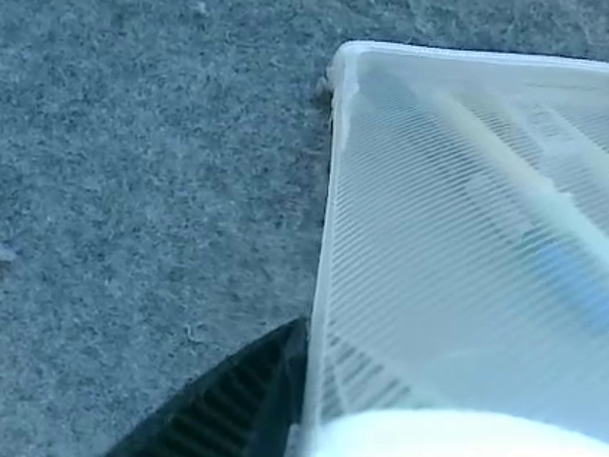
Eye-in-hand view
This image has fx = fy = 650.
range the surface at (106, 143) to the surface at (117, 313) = 7cm
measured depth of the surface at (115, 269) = 27cm
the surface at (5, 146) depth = 27cm
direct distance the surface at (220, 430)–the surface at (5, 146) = 21cm
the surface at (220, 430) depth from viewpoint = 10cm
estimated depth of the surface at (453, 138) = 25cm
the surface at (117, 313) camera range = 27cm
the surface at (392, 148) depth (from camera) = 25cm
